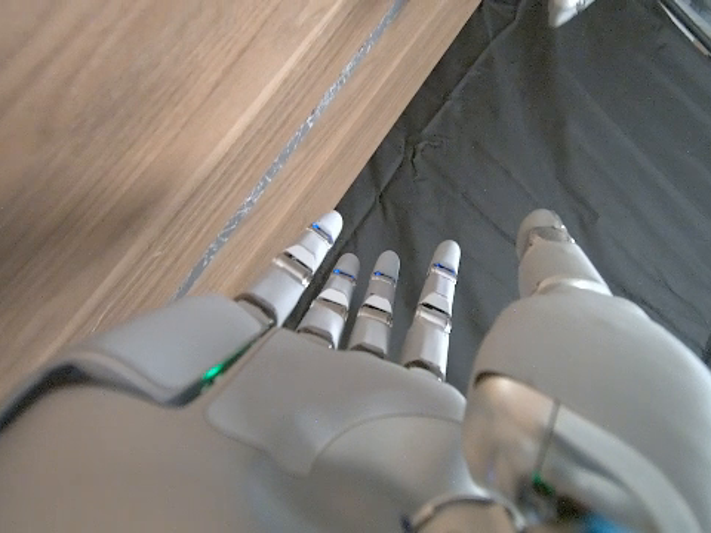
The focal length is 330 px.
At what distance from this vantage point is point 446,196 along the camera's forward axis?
0.615 metres

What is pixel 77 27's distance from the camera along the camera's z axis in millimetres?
139

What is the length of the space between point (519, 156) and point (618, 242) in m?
0.273

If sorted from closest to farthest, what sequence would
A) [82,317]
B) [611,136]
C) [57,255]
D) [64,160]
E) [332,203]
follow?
[64,160] → [57,255] → [82,317] → [332,203] → [611,136]

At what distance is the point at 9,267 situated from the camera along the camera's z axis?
0.554ft

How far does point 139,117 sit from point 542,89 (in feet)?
2.511

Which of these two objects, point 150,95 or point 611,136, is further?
point 611,136

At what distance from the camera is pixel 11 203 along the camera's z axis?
0.506ft

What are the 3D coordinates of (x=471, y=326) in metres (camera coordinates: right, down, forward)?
(0.215, 0.102, 0.579)

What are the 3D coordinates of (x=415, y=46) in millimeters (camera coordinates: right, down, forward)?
(89, -290, 474)

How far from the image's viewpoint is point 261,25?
0.213 meters

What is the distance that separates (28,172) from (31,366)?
0.121m

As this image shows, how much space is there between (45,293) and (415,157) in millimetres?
549

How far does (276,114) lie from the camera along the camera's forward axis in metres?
0.280

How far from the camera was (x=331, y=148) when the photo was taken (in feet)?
1.368

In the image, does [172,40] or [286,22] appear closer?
[172,40]

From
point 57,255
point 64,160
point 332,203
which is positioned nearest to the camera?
point 64,160

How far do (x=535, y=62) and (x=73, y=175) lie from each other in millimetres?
820

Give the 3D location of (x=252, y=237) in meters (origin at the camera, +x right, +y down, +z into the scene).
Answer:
(-0.107, -0.028, 0.370)

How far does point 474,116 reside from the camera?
0.648 metres

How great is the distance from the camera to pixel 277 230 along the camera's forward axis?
0.419 metres

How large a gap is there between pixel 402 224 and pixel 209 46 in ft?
1.447

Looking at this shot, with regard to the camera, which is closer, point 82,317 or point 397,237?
point 82,317
